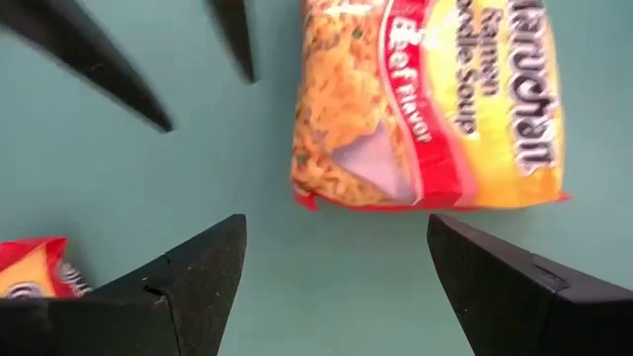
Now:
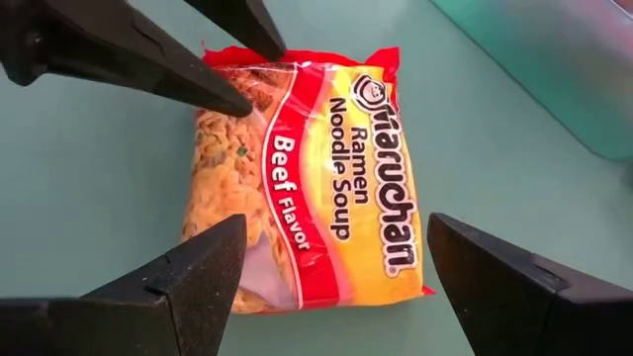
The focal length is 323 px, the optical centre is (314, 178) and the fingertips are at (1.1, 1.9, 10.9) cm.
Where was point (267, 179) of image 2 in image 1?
[385, 64]
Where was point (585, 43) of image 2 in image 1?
out of view
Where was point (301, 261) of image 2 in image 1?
[420, 154]
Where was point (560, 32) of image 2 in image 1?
out of view
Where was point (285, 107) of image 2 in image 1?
out of view
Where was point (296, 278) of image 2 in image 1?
[414, 171]
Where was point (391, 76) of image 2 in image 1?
out of view
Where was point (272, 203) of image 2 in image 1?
[390, 90]
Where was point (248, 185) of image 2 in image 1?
[365, 70]
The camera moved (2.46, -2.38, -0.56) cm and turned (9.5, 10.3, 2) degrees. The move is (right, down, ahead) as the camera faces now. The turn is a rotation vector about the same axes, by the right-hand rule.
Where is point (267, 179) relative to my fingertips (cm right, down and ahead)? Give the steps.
Match in image 1: (385, 64)
Lens distortion: small
Without the rotation = (385, 64) rotated by (-9.5, -10.3, -2) degrees = (321, 122)
Parallax in y = 122 - 179 = -57 px
Pixels from centre = 122 - 178 = -56 px
Depth = (focal length * move down - pixels from centre * move ahead) / parallax = (323 * (-2.38) - (-56) * (-0.56)) / (-57) = (-768.74 - 31.36) / (-57) = -800.1 / (-57) = 14.0 cm
Right of the camera = (x - centre x) * depth / focal length = (267 - 314) * 14.0 / 323 = -2.0 cm
Down from the camera = (y - centre y) * depth / focal length = (179 - 178) * 14.0 / 323 = 0.0 cm
From the fingertips = (right, down, depth) - fingertips = (-2.0, 0.0, 14.0) - (1.1, 1.9, 10.9) = (-3.1, -1.9, 3.1) cm
Is that point where the fingertips would close? no
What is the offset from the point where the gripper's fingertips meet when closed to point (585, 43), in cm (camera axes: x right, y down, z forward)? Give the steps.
Match in image 1: out of view, so can't triangulate
Depth ≈ 14.6 cm
Right of the camera ≈ 12.4 cm
Down from the camera ≈ -6.2 cm
From the fingertips = (right, down, depth) - fingertips = (12.4, -6.2, 14.6) - (1.1, 1.9, 10.9) = (11.3, -8.1, 3.7) cm
Is that point where the fingertips would close? no
